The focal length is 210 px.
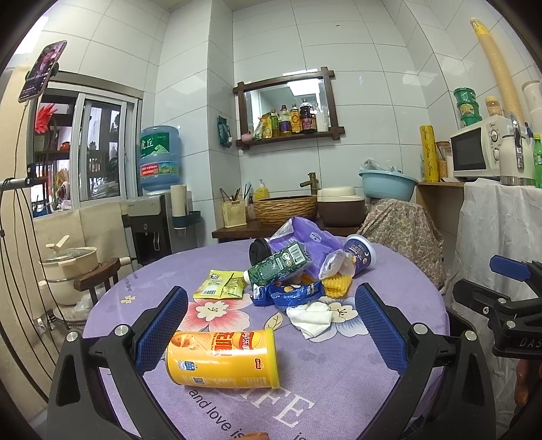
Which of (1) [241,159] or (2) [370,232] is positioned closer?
(2) [370,232]

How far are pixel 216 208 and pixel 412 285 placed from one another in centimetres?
108.2

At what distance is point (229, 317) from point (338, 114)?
4.591 feet

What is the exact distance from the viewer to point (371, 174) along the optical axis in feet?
3.15

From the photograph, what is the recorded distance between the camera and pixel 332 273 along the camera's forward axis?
36.7 cm

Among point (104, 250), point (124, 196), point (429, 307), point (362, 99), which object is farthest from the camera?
point (362, 99)

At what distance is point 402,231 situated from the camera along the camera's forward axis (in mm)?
837

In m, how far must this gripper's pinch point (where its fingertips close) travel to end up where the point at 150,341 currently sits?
0.08

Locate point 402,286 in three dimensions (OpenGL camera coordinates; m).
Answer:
(0.256, -0.115, -0.337)

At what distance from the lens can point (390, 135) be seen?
1150 millimetres

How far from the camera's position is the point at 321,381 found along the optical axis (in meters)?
0.17

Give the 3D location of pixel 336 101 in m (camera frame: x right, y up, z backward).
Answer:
(0.453, 0.877, -1.207)

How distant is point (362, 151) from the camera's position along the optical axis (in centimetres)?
123.5

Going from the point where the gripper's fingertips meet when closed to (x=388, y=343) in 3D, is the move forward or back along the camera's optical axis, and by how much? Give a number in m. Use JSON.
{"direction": "back", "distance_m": 0.063}

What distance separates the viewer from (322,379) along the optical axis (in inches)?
6.99

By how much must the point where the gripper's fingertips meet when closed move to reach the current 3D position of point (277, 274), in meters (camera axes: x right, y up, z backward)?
(0.010, -0.046, -0.225)

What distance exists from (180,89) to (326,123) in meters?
1.02

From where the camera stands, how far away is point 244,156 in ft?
4.85

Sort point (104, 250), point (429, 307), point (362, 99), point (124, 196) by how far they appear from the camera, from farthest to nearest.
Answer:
point (362, 99)
point (124, 196)
point (104, 250)
point (429, 307)

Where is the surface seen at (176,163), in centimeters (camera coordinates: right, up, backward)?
(-56.6, 38.1, -110.1)

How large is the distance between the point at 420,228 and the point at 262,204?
822mm

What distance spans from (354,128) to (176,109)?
3.969 feet

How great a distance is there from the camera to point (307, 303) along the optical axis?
302 mm

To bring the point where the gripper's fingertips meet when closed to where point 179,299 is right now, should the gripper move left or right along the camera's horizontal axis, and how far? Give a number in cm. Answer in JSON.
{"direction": "left", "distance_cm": 4.8}

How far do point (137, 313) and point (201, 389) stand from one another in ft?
0.76

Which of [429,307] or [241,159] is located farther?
[241,159]
